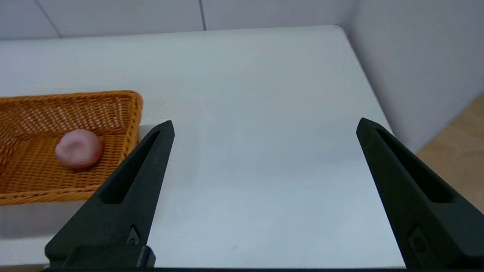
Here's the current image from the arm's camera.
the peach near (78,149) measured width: 70mm.
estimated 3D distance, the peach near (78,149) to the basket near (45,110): 107mm.
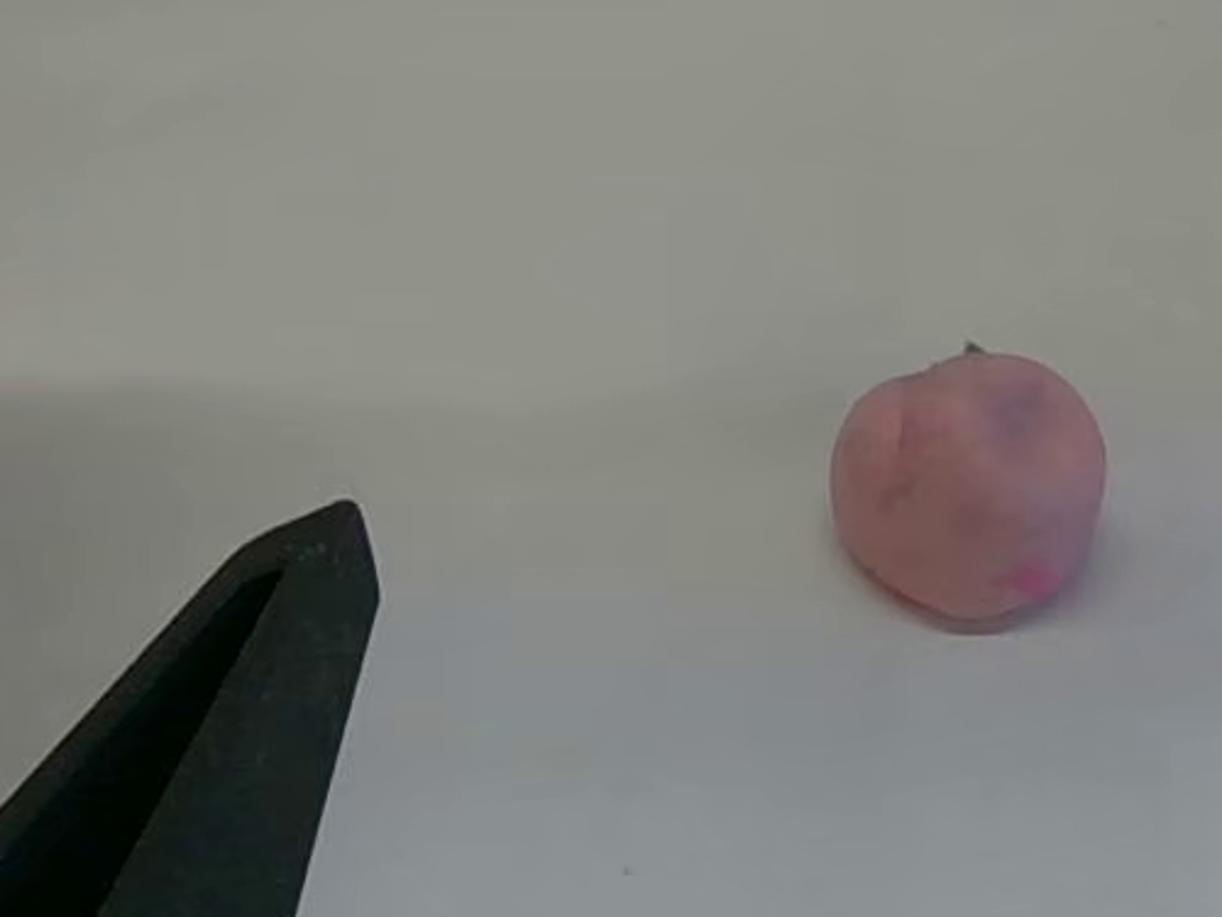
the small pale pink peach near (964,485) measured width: 65mm.
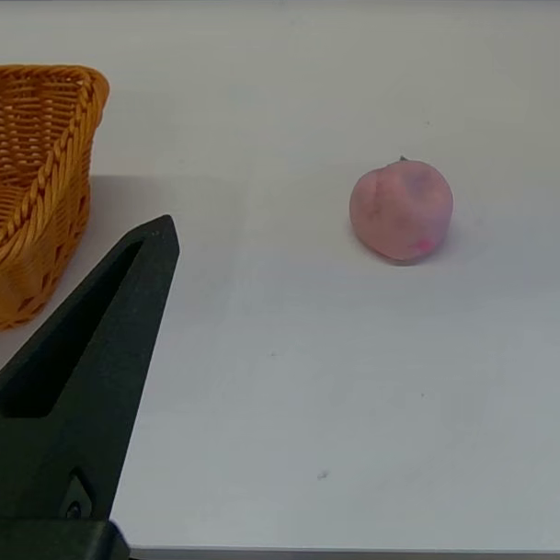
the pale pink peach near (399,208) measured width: 66mm.
